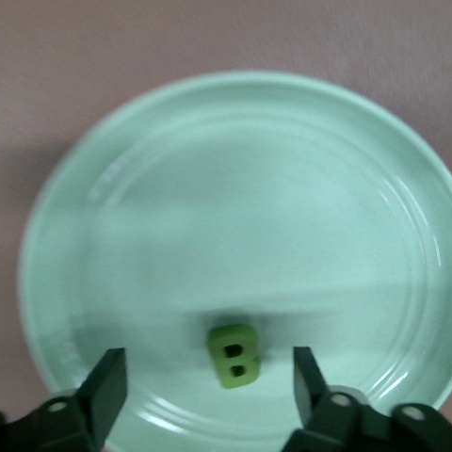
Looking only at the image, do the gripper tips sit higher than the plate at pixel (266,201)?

no

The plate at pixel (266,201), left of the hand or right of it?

right

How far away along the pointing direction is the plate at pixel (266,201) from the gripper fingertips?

0.4 inches

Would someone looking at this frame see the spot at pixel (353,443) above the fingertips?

no

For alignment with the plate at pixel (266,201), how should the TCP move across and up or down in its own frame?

1.0 inches right, 2.8 inches up

